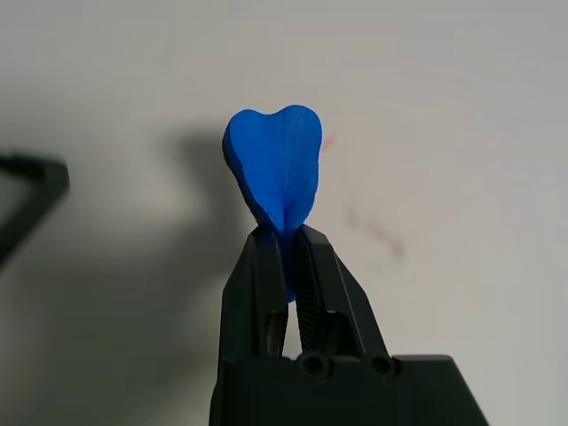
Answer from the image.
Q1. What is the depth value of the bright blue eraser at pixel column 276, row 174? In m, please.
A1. 0.126 meters

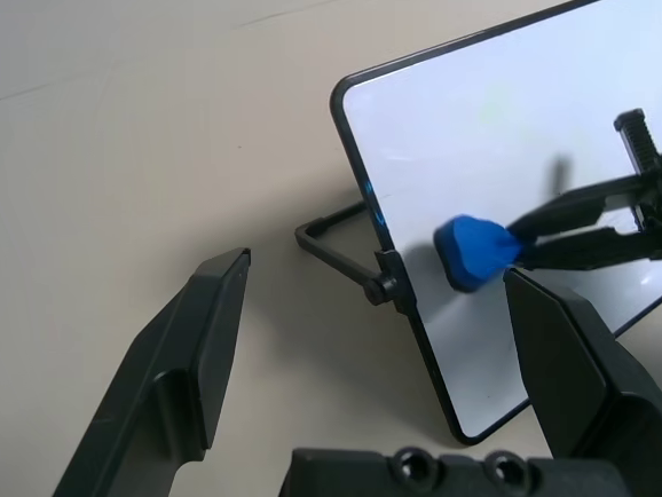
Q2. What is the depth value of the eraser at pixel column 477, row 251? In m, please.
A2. 0.229 meters

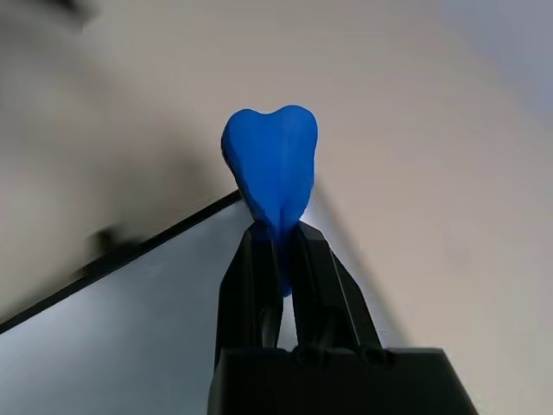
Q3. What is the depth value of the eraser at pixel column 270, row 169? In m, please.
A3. 0.134 meters

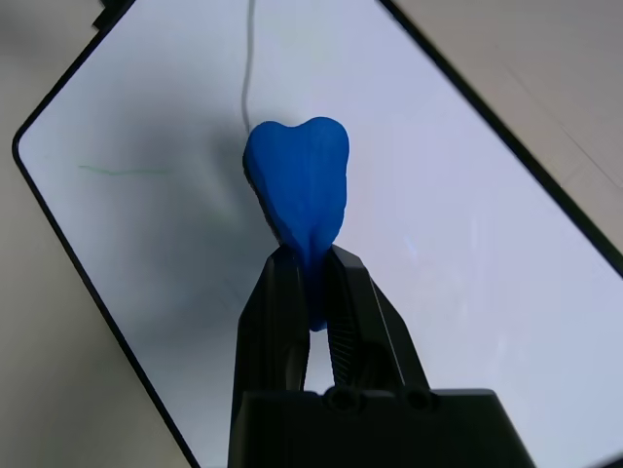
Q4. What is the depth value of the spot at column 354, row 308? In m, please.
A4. 0.095 meters

